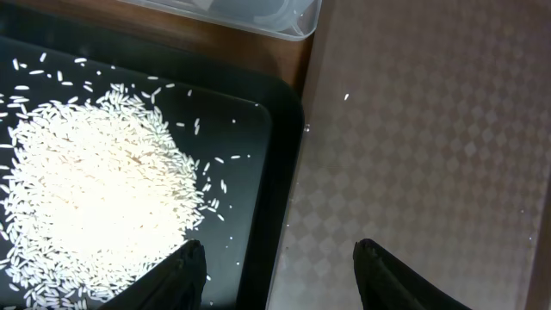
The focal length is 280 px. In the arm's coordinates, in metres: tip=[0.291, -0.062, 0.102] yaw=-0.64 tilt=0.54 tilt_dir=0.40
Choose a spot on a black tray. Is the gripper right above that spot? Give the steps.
Black tray: at (247, 97)
Where the gripper would land: (231, 201)
Error right in the picture ~ 0.009 m
Error up in the picture ~ 0.074 m
Picture right, in the arm's axes = (cos(yaw), sin(yaw)) = (cos(-0.64), sin(-0.64)) = (0.802, -0.597)
Picture up, in the arm's axes = (-sin(yaw), cos(yaw)) = (0.597, 0.802)
Move = error right * picture right + error up * picture up = 0.009 * (0.802, -0.597) + 0.074 * (0.597, 0.802) = (0.051, 0.054) m
Goal = tip + move = (0.291, -0.062) + (0.051, 0.054) = (0.342, -0.008) m
Distance to move = sqrt(0.051**2 + 0.054**2) = 0.074 m
Lined up (within 0.02 m)? 0.074 >= 0.02, so no
